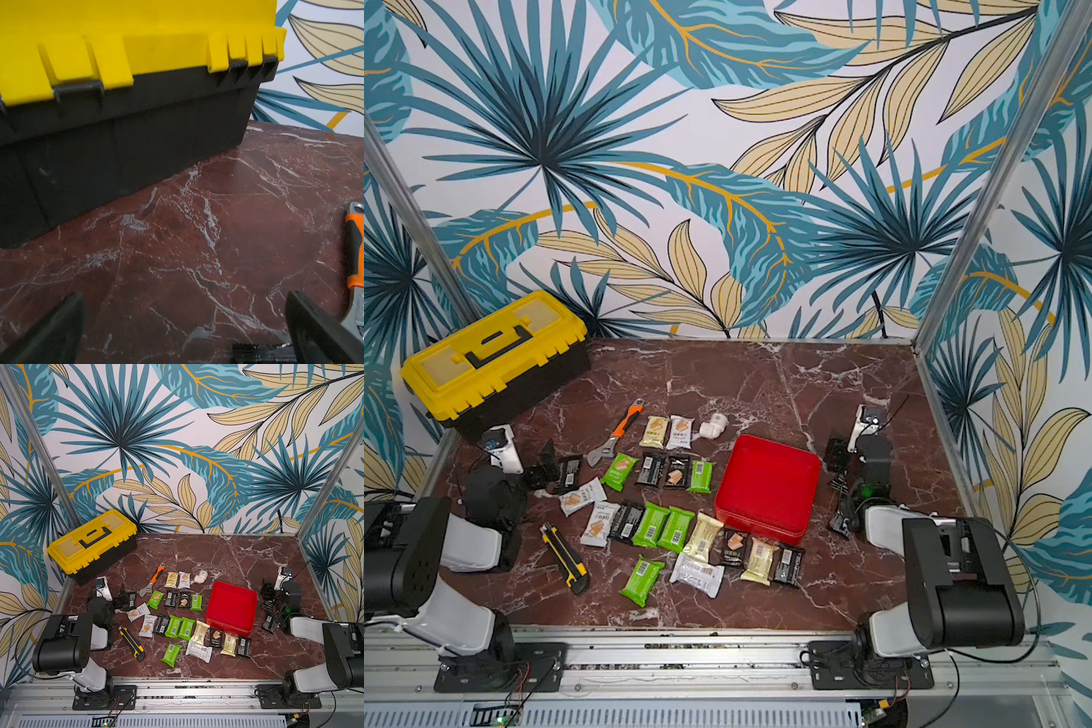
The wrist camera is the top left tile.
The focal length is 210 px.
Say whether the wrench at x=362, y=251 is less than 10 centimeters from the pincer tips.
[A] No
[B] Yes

A

